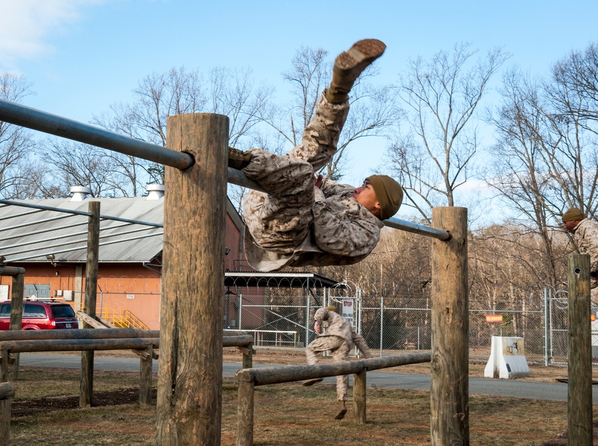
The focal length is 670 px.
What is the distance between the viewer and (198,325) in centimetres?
254

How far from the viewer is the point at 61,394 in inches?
377

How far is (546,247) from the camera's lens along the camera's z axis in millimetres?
27938

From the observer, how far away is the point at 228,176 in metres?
2.78

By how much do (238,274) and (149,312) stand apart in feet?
15.4

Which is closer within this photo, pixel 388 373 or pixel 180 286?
pixel 180 286

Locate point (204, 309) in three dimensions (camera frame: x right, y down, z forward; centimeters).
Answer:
(-36, 33, 255)

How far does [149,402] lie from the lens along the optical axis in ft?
28.0

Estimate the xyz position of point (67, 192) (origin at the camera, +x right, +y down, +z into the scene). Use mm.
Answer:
(-13714, -1823, 39719)

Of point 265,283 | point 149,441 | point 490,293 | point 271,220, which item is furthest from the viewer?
point 490,293

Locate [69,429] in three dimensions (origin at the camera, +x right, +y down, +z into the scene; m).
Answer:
(-2.29, 2.06, 6.71)

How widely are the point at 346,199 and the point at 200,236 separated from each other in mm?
1203

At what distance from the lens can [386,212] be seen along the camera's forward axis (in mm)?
3654

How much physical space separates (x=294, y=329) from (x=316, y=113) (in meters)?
23.7

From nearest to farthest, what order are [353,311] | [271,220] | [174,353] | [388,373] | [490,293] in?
1. [174,353]
2. [271,220]
3. [388,373]
4. [353,311]
5. [490,293]

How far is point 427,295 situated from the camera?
37438mm

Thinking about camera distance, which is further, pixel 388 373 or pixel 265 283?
pixel 265 283

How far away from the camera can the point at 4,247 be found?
10.3m

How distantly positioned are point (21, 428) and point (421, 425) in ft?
13.8

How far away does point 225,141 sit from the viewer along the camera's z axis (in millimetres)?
2654

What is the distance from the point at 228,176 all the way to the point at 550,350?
18601mm

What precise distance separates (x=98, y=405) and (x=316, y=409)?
2.76 m

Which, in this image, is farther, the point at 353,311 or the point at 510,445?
the point at 353,311
